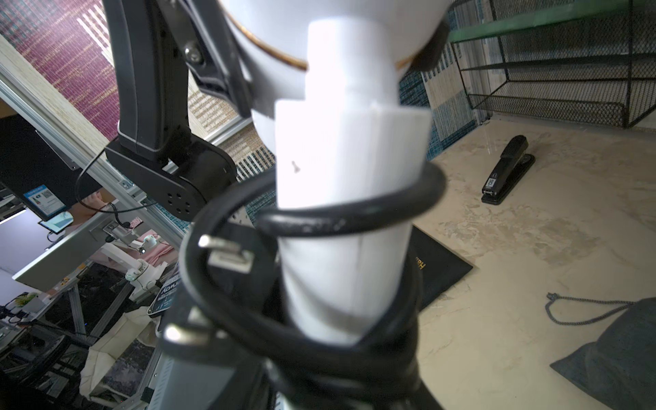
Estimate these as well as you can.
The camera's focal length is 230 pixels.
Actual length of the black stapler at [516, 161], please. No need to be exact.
15 cm

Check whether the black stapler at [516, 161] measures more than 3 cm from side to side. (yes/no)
yes

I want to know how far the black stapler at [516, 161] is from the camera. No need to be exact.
50 cm

